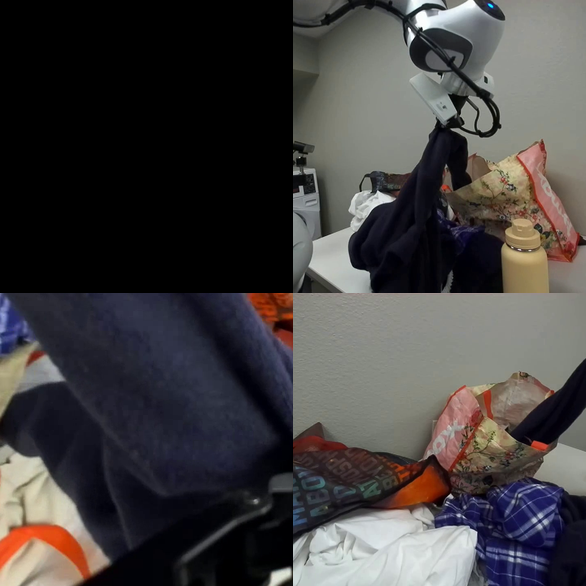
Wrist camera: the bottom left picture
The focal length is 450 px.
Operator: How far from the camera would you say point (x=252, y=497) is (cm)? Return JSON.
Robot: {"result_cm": 11.8}
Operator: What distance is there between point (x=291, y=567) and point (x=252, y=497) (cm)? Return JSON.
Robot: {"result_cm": 2.2}
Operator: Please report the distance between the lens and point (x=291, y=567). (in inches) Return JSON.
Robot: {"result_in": 4.7}
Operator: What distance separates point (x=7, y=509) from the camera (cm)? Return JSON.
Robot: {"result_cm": 70.4}
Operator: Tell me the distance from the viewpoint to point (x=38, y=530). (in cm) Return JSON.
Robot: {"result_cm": 70.3}
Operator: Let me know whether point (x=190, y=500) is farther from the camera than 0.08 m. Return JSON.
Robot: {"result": true}
